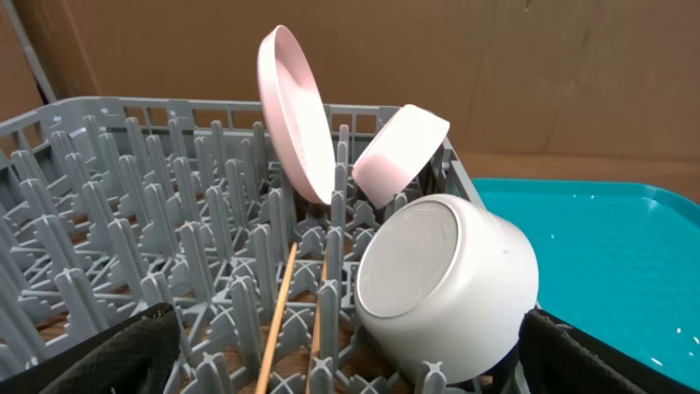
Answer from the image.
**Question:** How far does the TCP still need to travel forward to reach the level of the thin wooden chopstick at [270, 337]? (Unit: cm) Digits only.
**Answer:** 11.5

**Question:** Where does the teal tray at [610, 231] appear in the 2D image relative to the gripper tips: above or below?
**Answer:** above

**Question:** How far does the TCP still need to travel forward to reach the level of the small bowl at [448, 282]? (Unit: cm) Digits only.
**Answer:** 7.0

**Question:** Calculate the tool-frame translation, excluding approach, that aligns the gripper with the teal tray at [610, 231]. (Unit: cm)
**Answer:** 29.1 to the right, then 13.6 down

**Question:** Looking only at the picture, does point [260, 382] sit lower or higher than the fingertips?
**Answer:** lower

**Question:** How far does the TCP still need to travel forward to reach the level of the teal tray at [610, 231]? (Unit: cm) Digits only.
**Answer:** 26.7

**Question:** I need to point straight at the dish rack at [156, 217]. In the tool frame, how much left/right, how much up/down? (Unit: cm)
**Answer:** 17.9 to the left, then 8.8 down

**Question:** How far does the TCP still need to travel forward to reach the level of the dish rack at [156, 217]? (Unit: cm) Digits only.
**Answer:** 21.5

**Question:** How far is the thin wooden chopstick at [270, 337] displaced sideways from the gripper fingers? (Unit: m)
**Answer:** 0.057 to the left

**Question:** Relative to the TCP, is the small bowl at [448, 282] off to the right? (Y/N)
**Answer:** Y

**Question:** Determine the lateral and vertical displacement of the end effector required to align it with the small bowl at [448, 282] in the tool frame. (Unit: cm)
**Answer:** 5.0 to the right, then 4.4 down

